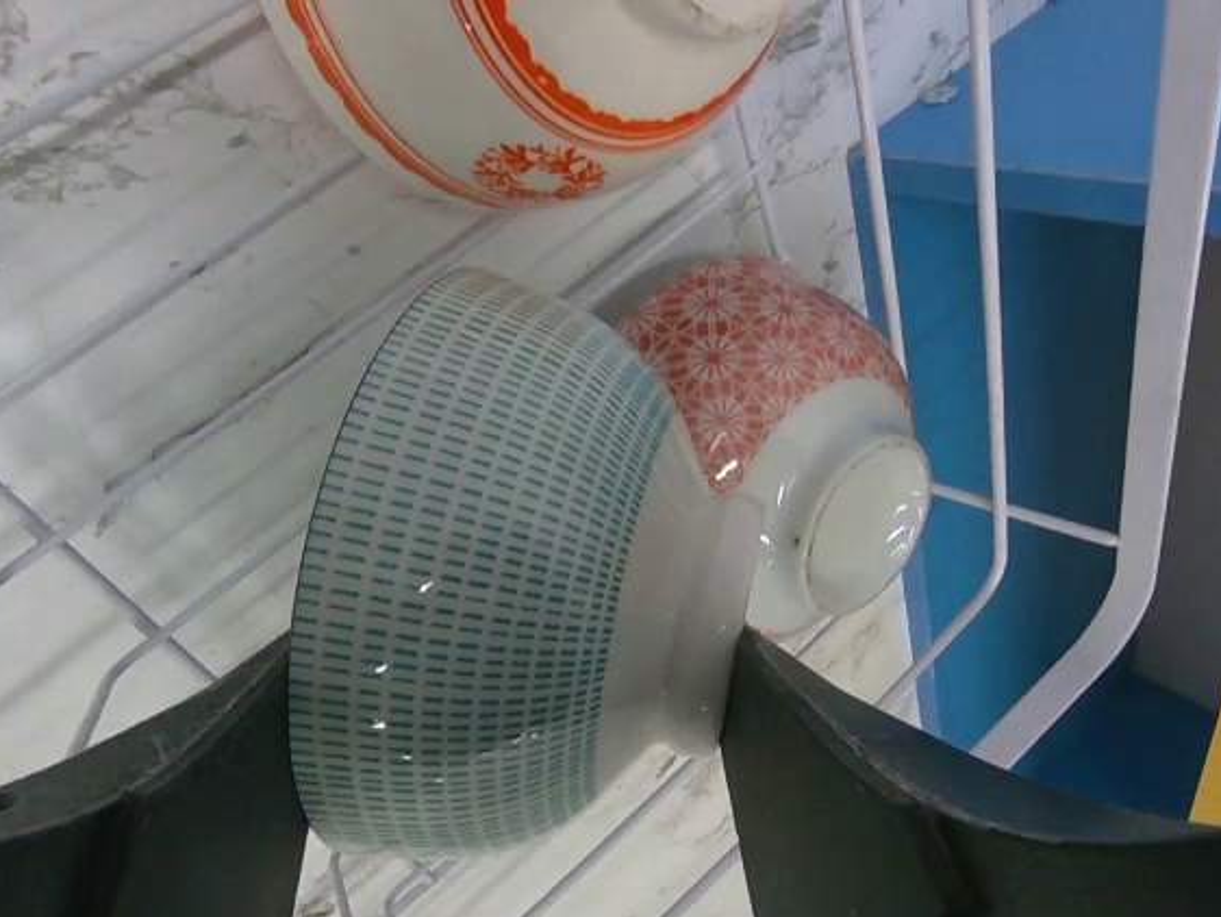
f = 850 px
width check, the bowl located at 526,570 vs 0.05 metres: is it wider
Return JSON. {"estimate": true}
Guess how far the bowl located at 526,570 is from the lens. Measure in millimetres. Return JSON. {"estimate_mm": 116}
